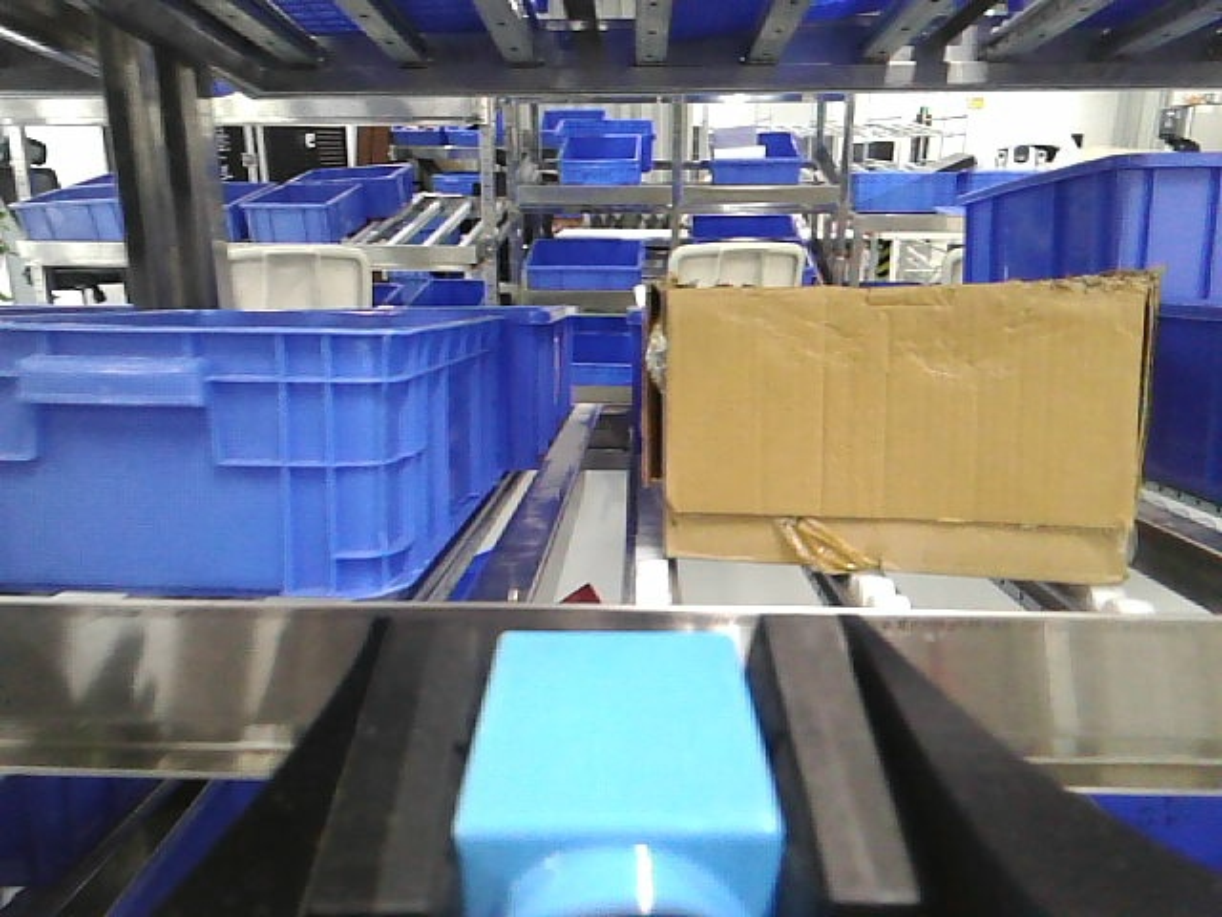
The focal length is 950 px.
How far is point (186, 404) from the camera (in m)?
0.54
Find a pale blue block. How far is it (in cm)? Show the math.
Pixel: (623, 765)
Edges: (464, 773), (772, 773)
Apparent size = 772 - 464 = 308 px
Physical size ≈ 2.8 cm
Depth = focal length · physical size / apparent size = 950 · 2.8 / 308 = 8.6 cm
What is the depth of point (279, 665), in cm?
49.0
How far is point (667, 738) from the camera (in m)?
0.09
